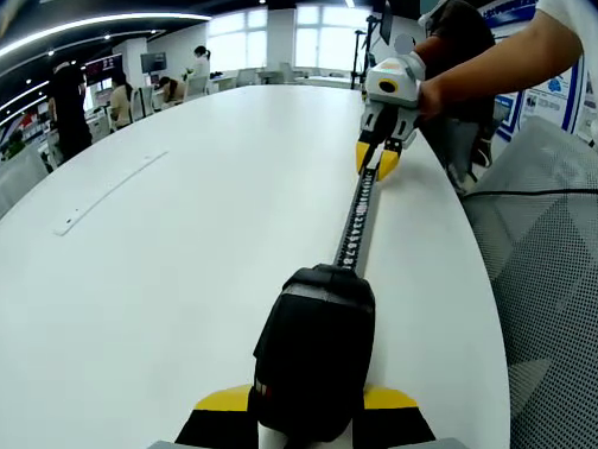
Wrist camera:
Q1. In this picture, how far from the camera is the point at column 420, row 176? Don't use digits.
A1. three hundred eighty-two millimetres

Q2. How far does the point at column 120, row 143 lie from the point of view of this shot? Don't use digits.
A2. seven hundred thirteen millimetres

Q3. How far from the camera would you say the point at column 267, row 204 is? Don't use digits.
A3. three hundred six millimetres

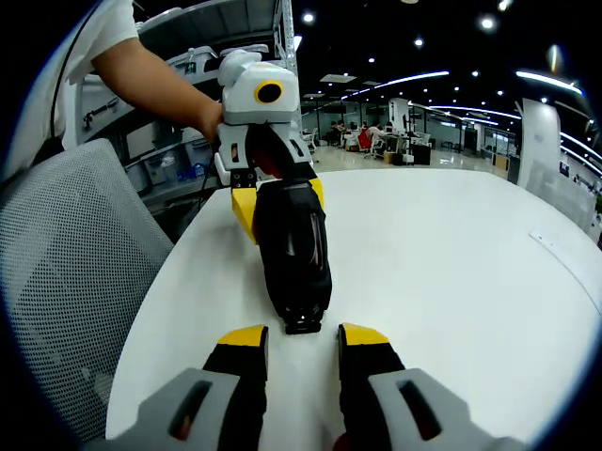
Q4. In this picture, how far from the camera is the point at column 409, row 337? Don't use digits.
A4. one hundred ten millimetres

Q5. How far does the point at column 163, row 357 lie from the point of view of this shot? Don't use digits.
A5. ninety-nine millimetres

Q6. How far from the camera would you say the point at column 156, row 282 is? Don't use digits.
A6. one hundred seventy-five millimetres

